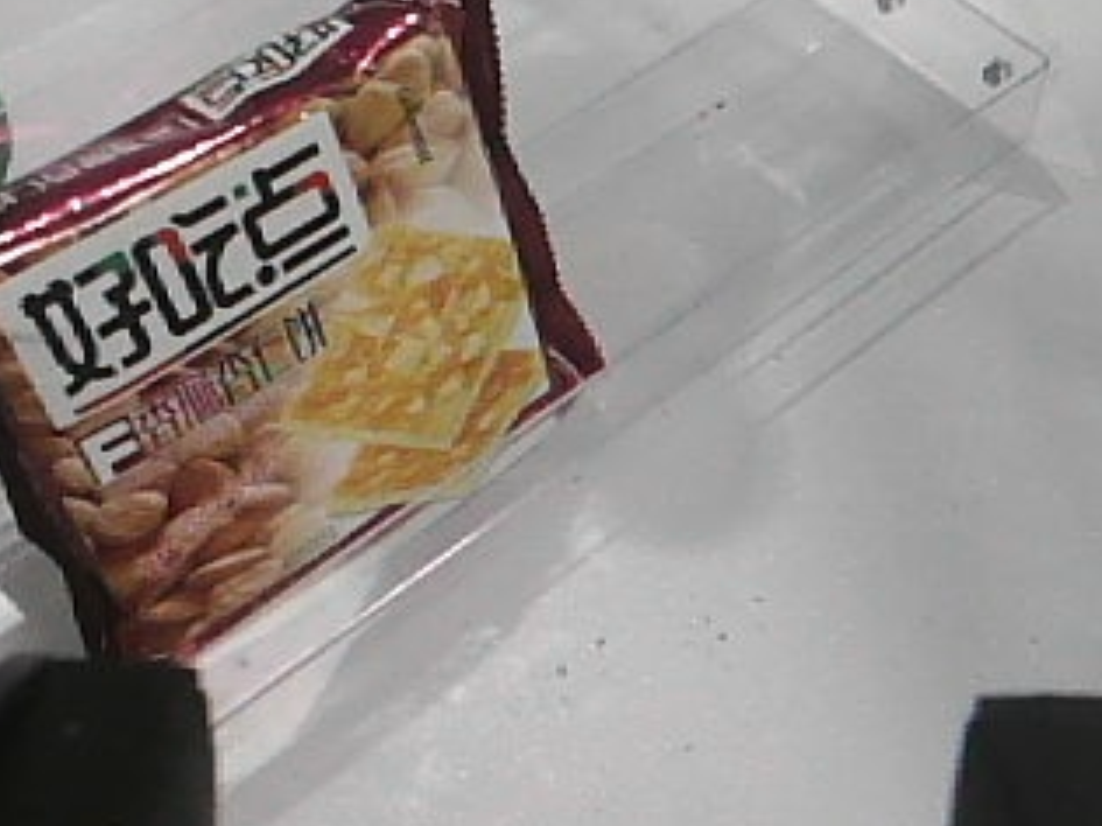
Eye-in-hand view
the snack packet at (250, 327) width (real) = 13.4 cm
